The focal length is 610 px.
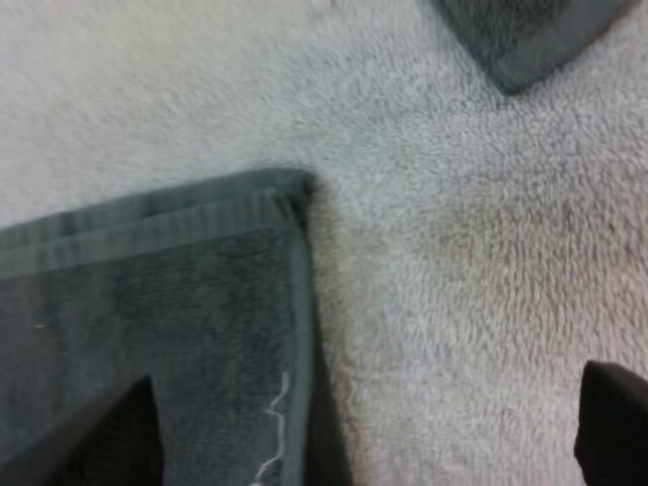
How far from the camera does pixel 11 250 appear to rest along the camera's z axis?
0.32 metres

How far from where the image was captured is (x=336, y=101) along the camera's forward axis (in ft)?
0.71

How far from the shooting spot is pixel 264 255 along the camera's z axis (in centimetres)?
23.3

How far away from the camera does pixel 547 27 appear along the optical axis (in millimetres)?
175

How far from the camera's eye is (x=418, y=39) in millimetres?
201

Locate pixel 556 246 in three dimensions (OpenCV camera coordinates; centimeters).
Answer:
(6.5, -0.2, 18.0)

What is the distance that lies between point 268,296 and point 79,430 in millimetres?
150

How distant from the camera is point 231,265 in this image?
0.791 ft

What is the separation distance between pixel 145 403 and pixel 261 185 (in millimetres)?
144

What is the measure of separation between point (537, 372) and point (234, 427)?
0.392 ft

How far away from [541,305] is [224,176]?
5.08 inches

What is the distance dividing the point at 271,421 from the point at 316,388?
0.080ft

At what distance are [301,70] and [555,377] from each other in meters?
0.14

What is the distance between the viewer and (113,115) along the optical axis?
27.6cm

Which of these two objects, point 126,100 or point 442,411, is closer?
point 442,411

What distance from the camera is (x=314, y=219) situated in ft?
0.73

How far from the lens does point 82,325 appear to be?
11.30 inches

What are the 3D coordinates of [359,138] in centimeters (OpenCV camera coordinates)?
(1.0, -4.0, 21.3)

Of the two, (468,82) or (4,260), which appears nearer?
(468,82)

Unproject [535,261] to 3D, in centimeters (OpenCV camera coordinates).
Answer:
(6.0, 0.3, 18.3)

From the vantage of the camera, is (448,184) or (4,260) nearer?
(448,184)
